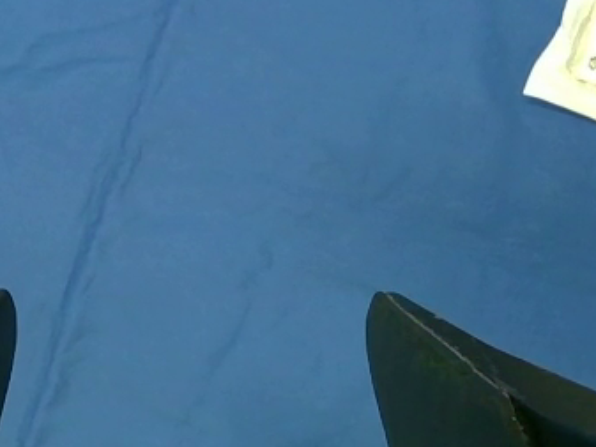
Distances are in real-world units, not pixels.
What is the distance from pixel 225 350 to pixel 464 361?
0.897ft

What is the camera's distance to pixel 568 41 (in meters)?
0.36

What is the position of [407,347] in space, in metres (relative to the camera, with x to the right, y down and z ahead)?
(0.018, 0.021, 0.123)

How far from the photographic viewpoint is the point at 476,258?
1.167 feet

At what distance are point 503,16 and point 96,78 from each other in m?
0.23

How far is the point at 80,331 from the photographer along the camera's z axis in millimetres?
376

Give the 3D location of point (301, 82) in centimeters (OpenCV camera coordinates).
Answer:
(0.1, -7.7, 38.1)

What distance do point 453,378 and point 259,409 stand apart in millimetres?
271

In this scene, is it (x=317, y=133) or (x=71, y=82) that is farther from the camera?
(x=71, y=82)

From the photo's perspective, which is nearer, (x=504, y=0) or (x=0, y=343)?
(x=0, y=343)

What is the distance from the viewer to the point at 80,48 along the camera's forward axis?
0.40 metres

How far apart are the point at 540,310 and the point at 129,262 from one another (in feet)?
0.68

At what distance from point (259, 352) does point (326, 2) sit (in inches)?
7.60

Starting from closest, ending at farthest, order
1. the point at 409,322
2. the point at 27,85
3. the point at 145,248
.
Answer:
the point at 409,322, the point at 145,248, the point at 27,85

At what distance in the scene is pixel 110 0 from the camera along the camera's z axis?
40.5cm

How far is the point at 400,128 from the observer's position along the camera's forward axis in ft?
1.22

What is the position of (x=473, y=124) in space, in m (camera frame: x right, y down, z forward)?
(0.086, -0.050, 0.366)

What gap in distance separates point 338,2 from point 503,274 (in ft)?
0.55

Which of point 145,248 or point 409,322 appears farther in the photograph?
point 145,248

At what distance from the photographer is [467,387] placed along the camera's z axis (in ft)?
0.32

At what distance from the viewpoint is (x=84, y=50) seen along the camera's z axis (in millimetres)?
402

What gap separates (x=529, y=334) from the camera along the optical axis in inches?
13.67

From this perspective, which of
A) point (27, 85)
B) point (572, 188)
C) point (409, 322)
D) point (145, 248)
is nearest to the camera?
point (409, 322)
